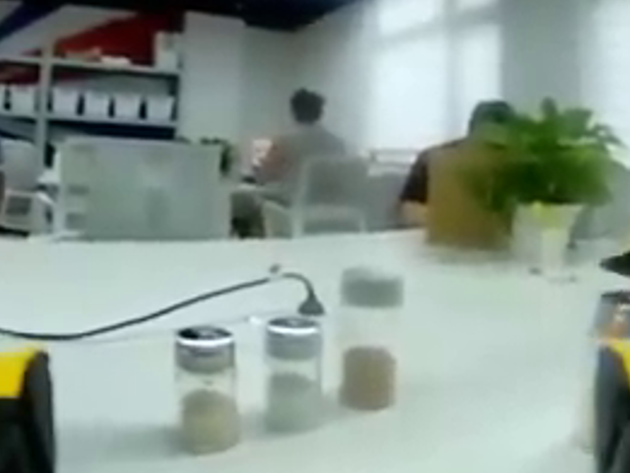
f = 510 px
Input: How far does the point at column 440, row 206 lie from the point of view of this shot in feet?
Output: 4.3 ft
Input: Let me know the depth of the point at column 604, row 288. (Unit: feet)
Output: 2.7 ft
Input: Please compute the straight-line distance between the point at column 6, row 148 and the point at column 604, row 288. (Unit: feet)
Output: 11.6 ft
